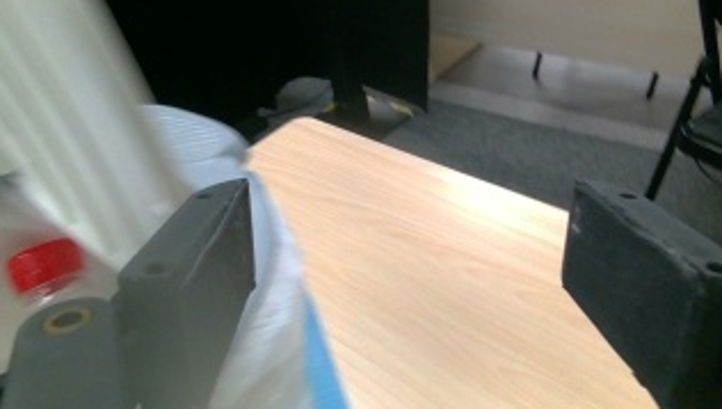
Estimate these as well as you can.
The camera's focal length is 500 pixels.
d_depth(the point at <243, 101>, the point at <83, 309>) - 1.6 m
depth to the point at <499, 119> - 1.7 m
measured distance the point at <243, 101> to the point at <469, 85> - 0.9 m
the point at <83, 309> / the point at <499, 119> distance - 1.8 m
camera-to-point at <337, 21> distance - 1.6 m
foreground pick, the point at <471, 163> vs the point at <469, 85> - The point at <471, 163>
the point at <437, 147> distance from lens - 1.7 m
